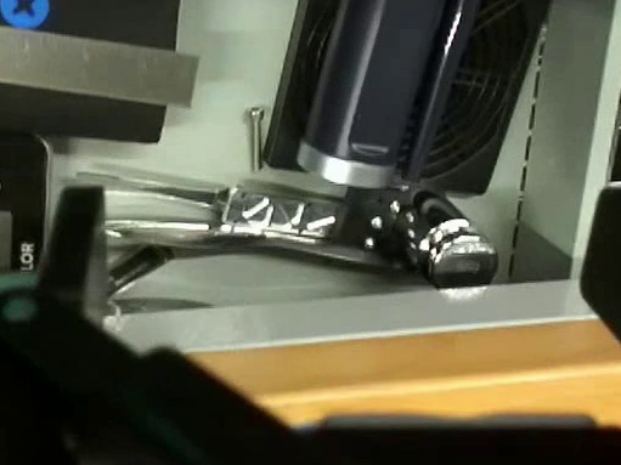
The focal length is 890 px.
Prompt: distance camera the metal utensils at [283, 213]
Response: 19.3 in

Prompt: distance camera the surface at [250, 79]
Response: 18.4 in

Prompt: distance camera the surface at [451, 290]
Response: 18.0 in

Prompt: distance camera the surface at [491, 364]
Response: 15.7 in

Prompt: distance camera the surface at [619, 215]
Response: 6.3 in

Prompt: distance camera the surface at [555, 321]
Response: 17.1 in

